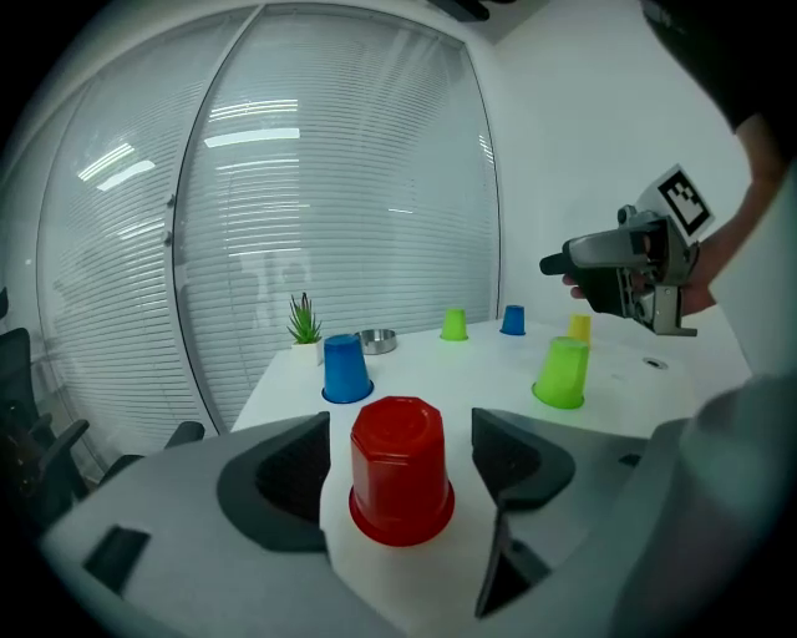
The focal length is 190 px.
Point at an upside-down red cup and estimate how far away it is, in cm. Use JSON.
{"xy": [401, 470], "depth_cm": 6.2}
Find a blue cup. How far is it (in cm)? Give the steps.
Position in the image: (345, 371)
Edges: (324, 368), (366, 368)
Span in pixels = 366 - 324 = 42 px
Actual span ~ 5.2 cm
Depth = focal length * actual span / span in pixels = 190 * 5.2 / 42 = 23.5 cm
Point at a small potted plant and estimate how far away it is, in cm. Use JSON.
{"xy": [304, 324], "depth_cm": 31.1}
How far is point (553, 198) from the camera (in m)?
0.450
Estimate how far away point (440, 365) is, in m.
0.306
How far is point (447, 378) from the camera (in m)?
0.265
